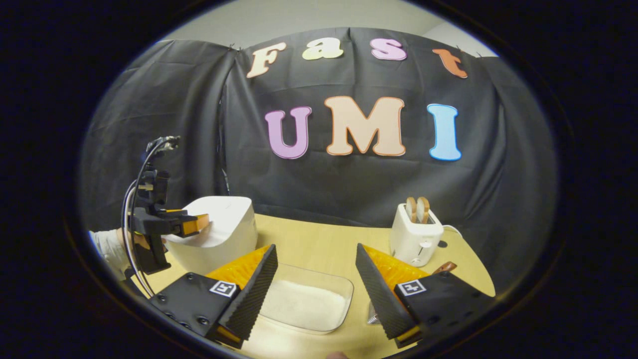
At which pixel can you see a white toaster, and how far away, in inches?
<416, 237>, 14.1 in
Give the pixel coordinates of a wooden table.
<319, 244>
